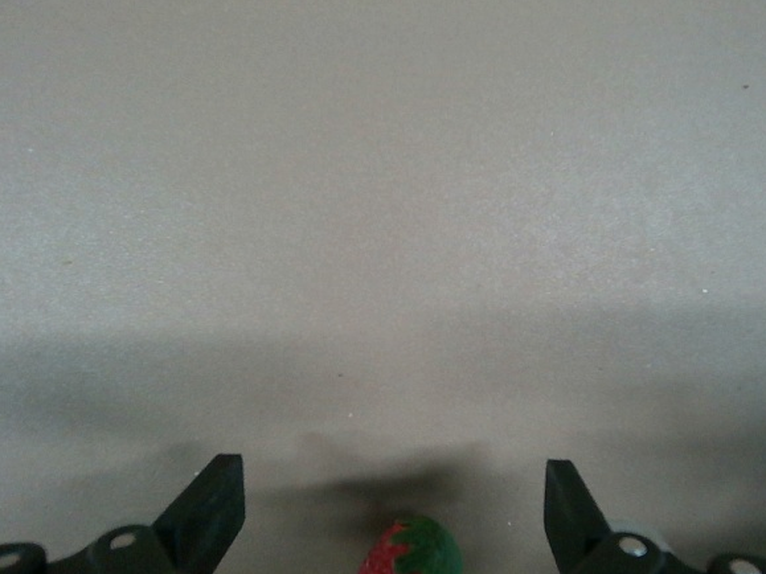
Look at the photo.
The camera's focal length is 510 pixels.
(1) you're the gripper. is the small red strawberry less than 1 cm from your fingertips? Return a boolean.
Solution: False
